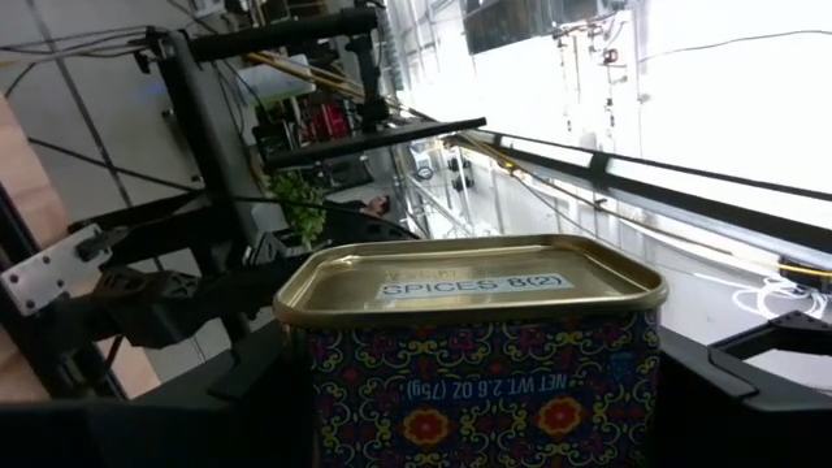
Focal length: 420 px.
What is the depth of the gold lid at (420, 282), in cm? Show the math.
True size ≈ 6.9 cm
Endpoints: (281, 289), (655, 271)
Size in pixels = √((655 − 281)² + (289 − 271)²) = 374 px
Depth = focal length × true size ÷ size in pixels = 420 × 6.9 ÷ 374 = 7.7 cm
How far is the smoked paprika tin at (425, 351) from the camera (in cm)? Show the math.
True size ≈ 6.1 cm
Endpoints: (294, 353), (658, 350)
Size in pixels = √((658 − 294)² + (353 − 350)²) = 364 px
Depth = focal length × true size ÷ size in pixels = 420 × 6.1 ÷ 364 = 7.0 cm
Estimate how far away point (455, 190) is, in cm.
545.9
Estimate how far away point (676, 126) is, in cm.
247.0
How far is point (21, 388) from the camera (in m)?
0.423
